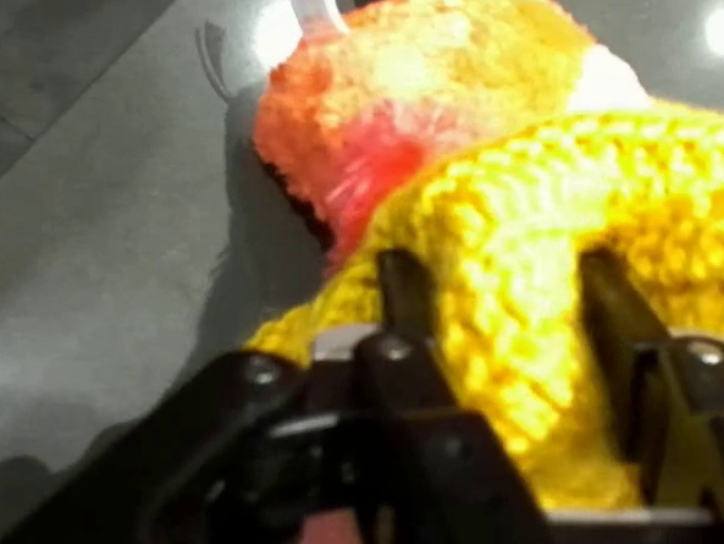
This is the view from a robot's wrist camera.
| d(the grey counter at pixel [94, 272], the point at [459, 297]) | 120 mm |
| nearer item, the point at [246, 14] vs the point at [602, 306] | The point at [602, 306] |
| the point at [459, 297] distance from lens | 150 mm |
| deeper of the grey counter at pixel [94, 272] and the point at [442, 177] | The grey counter at pixel [94, 272] |
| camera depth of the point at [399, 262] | 161 mm |
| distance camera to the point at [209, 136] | 252 mm |
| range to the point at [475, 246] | 152 mm |
